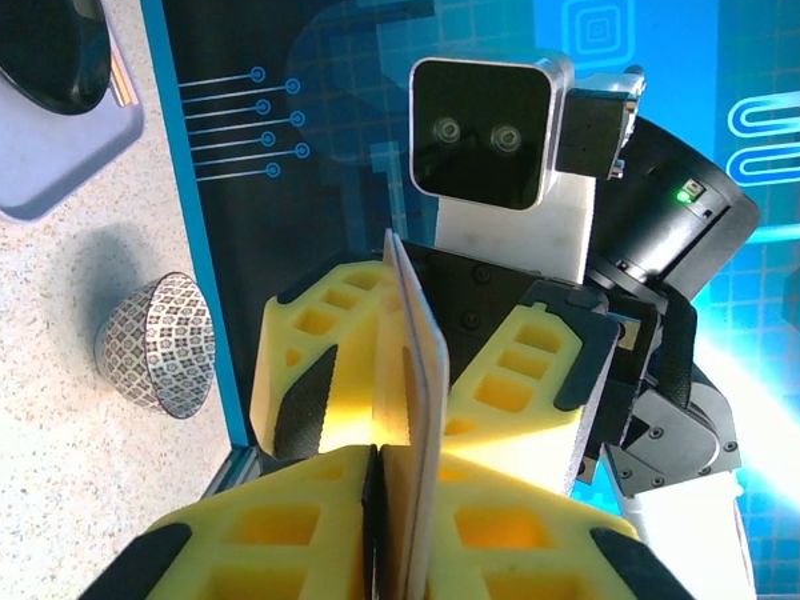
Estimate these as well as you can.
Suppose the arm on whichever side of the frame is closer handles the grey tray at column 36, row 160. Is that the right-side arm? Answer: no
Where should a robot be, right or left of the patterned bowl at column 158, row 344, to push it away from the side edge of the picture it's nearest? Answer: left
